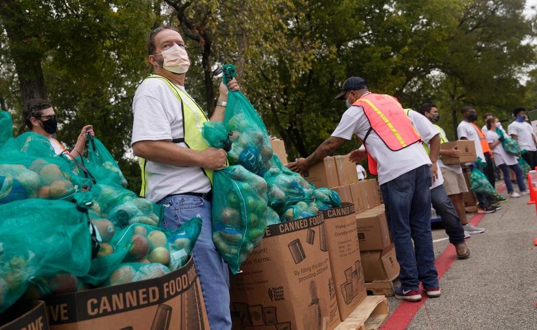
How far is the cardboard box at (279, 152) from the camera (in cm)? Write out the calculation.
Edge pixels: (277, 138), (284, 164)
Real span ≈ 29.8 cm
Span in pixels = √((284 - 277)² + (164 - 138)²) = 27 px
Focal length ≈ 500 px
Distance from the camera = focal length · real span / span in pixels = 500 · 29.8 / 27 = 551.9 cm
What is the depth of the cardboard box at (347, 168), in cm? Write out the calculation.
Edge pixels: (344, 155), (348, 184)
Real span ≈ 34.8 cm
Span in pixels = √((348 - 344)² + (184 - 155)²) = 29 px
Distance from the camera = focal length · real span / span in pixels = 500 · 34.8 / 29 = 600.0 cm
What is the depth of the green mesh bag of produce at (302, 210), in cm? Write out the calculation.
Edge pixels: (281, 216), (318, 208)
Real span ≈ 27.1 cm
Span in pixels = √((318 - 281)² + (216 - 208)²) = 38 px
Distance from the camera = focal length · real span / span in pixels = 500 · 27.1 / 38 = 356.6 cm
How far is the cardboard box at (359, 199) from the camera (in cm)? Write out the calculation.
Edge pixels: (356, 182), (361, 212)
Real span ≈ 35.9 cm
Span in pixels = √((361 - 356)² + (212 - 182)²) = 30 px
Distance from the camera = focal length · real span / span in pixels = 500 · 35.9 / 30 = 598.3 cm
